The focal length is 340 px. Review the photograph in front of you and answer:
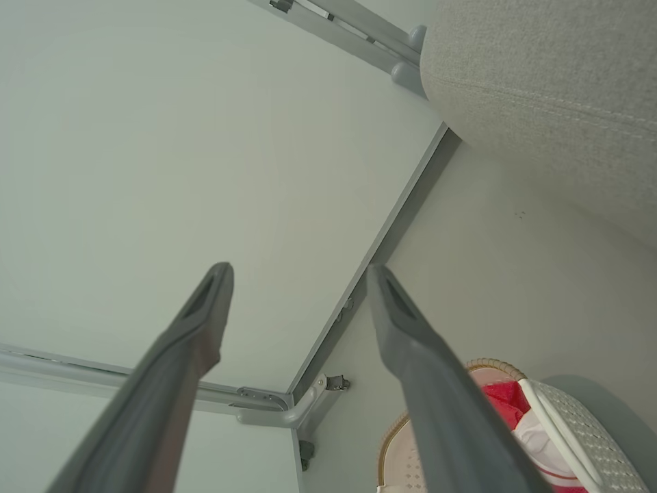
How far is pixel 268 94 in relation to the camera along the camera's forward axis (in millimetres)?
651

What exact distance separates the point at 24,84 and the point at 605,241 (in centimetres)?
97.2

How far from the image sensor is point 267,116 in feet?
2.20

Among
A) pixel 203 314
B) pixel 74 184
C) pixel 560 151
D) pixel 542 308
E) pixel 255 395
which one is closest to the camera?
pixel 203 314

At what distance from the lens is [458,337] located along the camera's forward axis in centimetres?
65.6

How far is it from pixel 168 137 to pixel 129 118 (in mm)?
80

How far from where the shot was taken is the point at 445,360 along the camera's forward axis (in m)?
0.08

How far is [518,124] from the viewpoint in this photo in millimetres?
272

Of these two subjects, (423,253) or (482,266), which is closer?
(482,266)

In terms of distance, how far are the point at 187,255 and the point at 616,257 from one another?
0.77m

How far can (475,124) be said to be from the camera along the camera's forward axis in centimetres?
33.5

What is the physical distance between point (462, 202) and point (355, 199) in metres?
0.23

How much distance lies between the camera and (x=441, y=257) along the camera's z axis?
2.473 ft

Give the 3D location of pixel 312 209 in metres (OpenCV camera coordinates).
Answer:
(-0.039, -0.085, 0.790)

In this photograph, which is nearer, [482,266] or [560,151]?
[560,151]

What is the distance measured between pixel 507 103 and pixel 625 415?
39.5cm

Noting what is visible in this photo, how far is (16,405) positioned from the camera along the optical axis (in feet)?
2.14

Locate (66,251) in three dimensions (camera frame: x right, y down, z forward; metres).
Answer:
(-0.599, 0.012, 0.696)

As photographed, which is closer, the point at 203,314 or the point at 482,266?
the point at 203,314

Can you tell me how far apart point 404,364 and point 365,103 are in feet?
2.30

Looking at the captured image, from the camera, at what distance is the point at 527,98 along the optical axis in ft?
0.82

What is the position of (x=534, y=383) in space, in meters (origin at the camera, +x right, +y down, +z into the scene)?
(0.219, 0.147, 0.380)

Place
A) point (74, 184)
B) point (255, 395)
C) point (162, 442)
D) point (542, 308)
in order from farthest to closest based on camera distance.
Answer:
1. point (255, 395)
2. point (74, 184)
3. point (542, 308)
4. point (162, 442)
